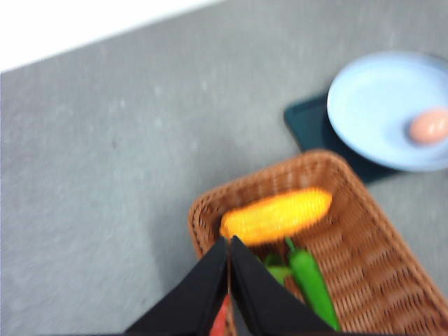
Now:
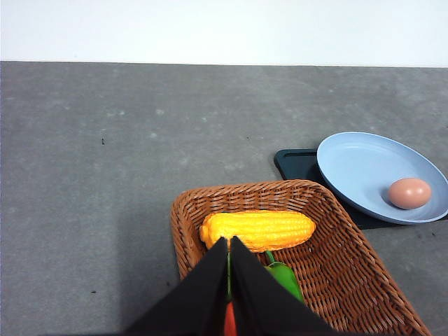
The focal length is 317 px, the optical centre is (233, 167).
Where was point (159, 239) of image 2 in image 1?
[187, 238]
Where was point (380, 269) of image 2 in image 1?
[397, 243]
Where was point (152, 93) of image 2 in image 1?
[146, 68]
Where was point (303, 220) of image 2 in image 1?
[316, 198]
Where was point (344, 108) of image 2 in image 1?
[358, 22]
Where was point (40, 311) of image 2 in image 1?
[107, 326]
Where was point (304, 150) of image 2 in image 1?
[314, 98]
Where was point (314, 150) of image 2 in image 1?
[325, 96]
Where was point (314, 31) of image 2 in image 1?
out of view
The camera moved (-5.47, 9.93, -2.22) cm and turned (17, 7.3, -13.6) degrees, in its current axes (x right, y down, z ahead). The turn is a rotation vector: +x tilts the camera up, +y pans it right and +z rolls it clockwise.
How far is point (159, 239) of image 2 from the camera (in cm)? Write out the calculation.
Same point in image 1: (187, 238)
Lens distortion: small
Corrected for the turn = (187, 238) rotated by (-17, -7.3, 13.6) degrees = (106, 330)
Shift in y = 330 - 239 = 91 px
Pixels from centre = 330 - 167 = 163 px
Depth = (focal length * move down - pixels from centre * move ahead) / shift = (317 * 9.93 - 163 * (-2.22)) / 91 = (3147.81 - (-361.86)) / 91 = 3509.67 / 91 = 38.6 cm
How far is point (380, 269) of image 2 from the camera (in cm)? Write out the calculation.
Same point in image 1: (397, 243)
Lens distortion: small
Corrected for the turn = (397, 243) rotated by (-17, -7.3, 13.6) degrees = (332, 382)
Shift in y = 382 - 269 = 113 px
Pixels from centre = 382 - 167 = 215 px
Depth = (focal length * move down - pixels from centre * move ahead) / shift = (317 * 9.93 - 215 * (-2.22)) / 113 = (3147.81 - (-477.3)) / 113 = 3625.11 / 113 = 32.1 cm
